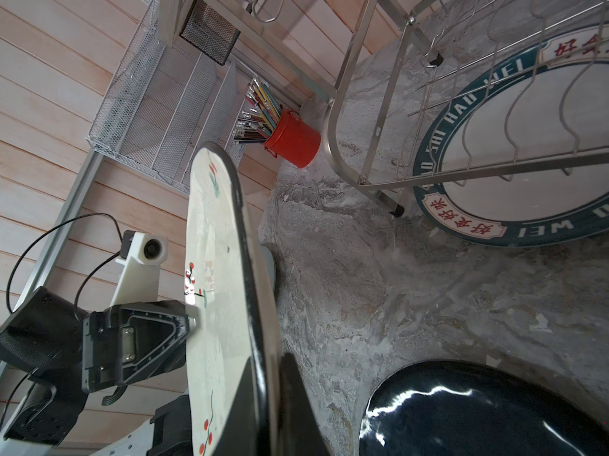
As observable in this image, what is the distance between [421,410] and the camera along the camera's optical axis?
254 millimetres

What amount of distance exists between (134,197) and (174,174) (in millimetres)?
138

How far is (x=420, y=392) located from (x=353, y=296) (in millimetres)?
135

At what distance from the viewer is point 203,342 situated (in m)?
0.188

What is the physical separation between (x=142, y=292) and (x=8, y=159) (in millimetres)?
535

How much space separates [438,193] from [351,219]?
0.142 meters

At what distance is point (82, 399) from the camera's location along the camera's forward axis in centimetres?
26.1

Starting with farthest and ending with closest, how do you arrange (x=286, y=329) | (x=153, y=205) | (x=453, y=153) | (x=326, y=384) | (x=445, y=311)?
1. (x=153, y=205)
2. (x=286, y=329)
3. (x=326, y=384)
4. (x=453, y=153)
5. (x=445, y=311)

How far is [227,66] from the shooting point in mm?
620

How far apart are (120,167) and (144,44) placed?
0.266 meters

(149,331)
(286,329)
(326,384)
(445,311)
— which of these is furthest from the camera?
(286,329)

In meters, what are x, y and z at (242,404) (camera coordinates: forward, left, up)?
(0.064, 0.016, -0.042)

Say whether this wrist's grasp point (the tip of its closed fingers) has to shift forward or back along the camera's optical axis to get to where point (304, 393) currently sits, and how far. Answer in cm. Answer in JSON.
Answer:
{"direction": "back", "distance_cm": 1.9}

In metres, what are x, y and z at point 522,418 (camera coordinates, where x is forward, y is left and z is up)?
(0.204, -0.149, -0.124)

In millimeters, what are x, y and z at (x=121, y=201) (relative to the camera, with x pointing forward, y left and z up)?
(575, 456, 63)

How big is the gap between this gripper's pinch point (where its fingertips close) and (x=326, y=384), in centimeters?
30.7

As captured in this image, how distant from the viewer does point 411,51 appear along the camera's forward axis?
47.4cm

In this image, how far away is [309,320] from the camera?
16.81 inches

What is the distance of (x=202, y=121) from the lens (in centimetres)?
60.1

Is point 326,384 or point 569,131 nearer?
point 569,131

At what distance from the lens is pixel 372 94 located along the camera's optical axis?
1.707 feet

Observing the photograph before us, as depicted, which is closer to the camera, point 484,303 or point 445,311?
point 484,303

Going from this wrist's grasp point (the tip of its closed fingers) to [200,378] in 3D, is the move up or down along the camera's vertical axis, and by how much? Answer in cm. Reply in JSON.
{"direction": "down", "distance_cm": 6.0}

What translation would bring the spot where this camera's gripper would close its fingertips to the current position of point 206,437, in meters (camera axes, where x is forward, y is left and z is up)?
(0.076, 0.053, -0.086)

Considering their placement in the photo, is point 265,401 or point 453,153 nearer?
point 265,401

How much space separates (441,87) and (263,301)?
43.2 centimetres

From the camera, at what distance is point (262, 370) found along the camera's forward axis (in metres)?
0.069
